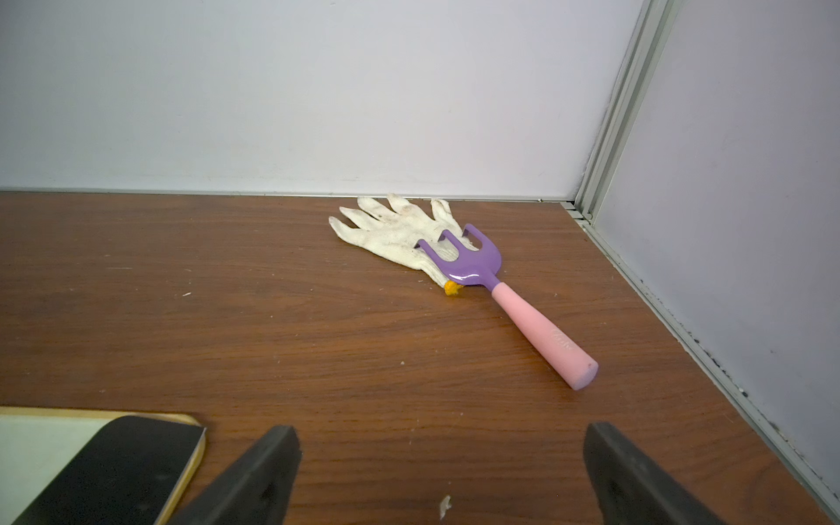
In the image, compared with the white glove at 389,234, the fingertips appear lower.
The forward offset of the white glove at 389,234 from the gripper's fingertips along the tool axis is 28.9 cm.
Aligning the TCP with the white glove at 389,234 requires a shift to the left.
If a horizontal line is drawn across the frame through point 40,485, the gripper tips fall above it.
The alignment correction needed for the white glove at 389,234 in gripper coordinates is 5.3 cm to the left and 5.0 cm down.
